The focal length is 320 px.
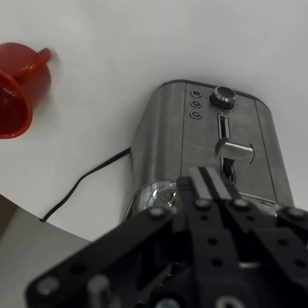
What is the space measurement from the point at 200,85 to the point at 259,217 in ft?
0.889

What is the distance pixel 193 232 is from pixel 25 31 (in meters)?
0.354

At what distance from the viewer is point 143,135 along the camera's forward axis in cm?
36.1

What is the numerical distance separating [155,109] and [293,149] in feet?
0.684

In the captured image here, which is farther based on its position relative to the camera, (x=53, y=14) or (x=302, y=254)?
(x=53, y=14)

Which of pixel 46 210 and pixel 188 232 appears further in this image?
pixel 46 210

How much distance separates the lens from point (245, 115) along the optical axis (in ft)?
1.134

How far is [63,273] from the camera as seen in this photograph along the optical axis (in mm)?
89

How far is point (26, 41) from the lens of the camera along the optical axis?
0.378 metres

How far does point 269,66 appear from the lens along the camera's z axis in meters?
0.369

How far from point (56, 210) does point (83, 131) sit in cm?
19.3

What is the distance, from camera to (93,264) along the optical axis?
0.093m

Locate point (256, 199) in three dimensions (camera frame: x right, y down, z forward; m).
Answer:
(0.083, 0.037, 0.262)

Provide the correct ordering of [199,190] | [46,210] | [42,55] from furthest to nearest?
[46,210]
[42,55]
[199,190]

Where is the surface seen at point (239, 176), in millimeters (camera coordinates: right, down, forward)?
(73, 19, 276)

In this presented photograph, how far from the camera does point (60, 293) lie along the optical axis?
82mm

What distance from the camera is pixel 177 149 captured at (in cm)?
29.1
